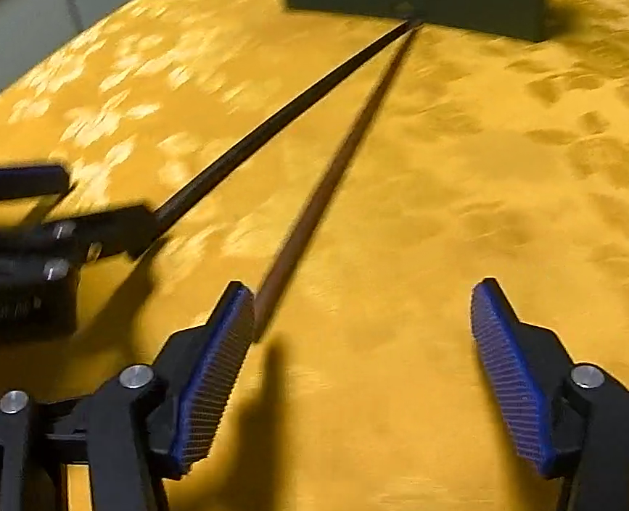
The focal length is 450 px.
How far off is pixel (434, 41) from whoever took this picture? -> approximately 26.4 centimeters
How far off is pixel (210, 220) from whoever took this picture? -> approximately 18.6 centimeters
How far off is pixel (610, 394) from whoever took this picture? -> approximately 6.9 centimeters
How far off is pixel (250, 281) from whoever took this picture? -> approximately 16.4 centimeters
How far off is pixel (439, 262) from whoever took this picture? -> approximately 15.9 centimeters
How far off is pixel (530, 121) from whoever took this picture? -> approximately 20.1 centimeters
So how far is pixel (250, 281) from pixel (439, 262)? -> approximately 6.9 centimeters
